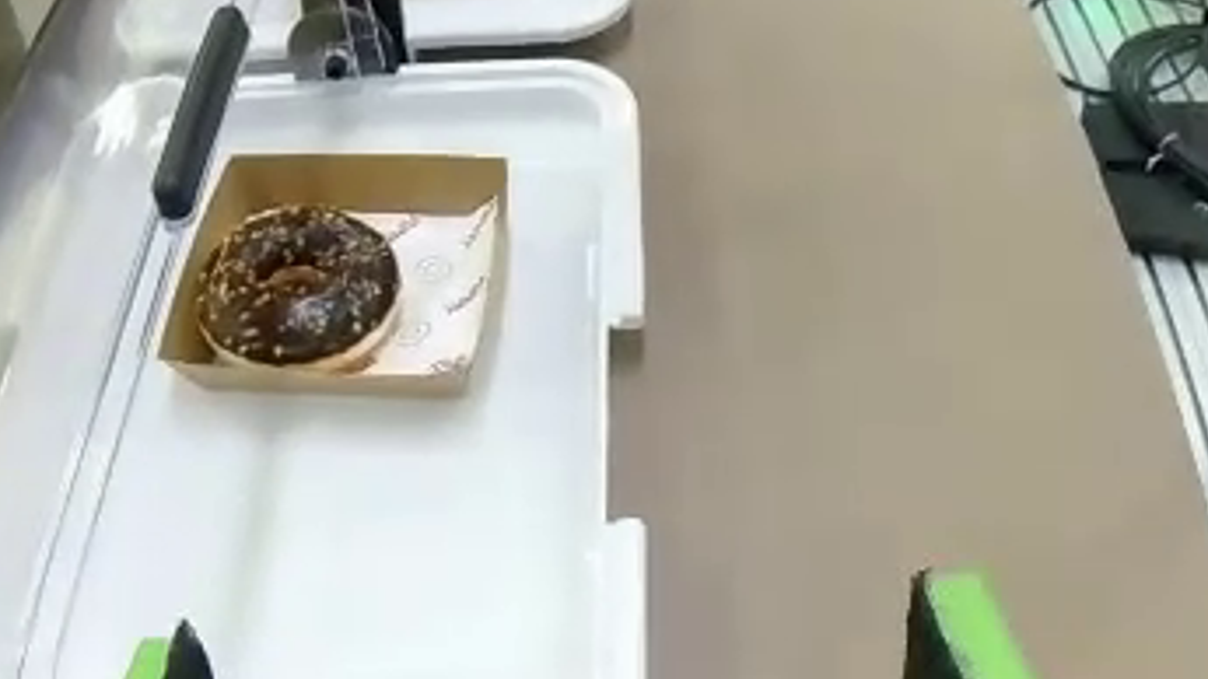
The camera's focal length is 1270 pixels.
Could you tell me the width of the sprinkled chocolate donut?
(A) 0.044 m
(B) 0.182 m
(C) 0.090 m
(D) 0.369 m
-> C
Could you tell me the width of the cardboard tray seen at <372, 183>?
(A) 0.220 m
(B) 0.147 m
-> B
